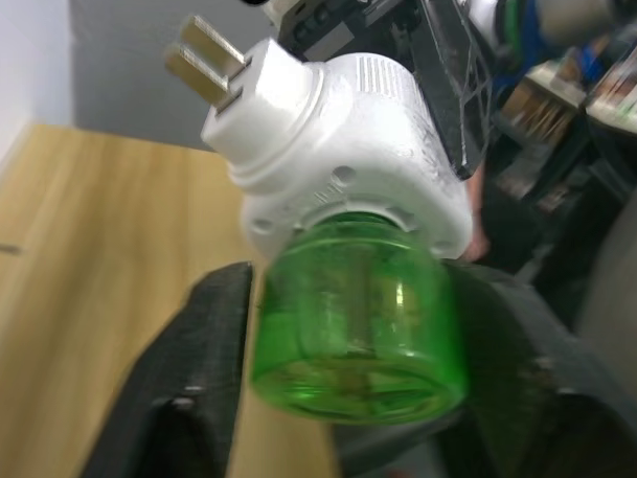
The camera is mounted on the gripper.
(1) From where this photo was taken, how far away is the spot at (336, 130)? In centimeters, please. A rough figure will do. Spell it out.
Solution: nine centimetres
(2) The spot at (455, 303) is how far from the camera? In centimeters, please. A rough figure will do. Spell it out.
Solution: eight centimetres
(3) What's the distance from my viewpoint to the spot at (463, 383)? In centimeters, please. A rough figure will do. Spell it out.
Solution: eight centimetres
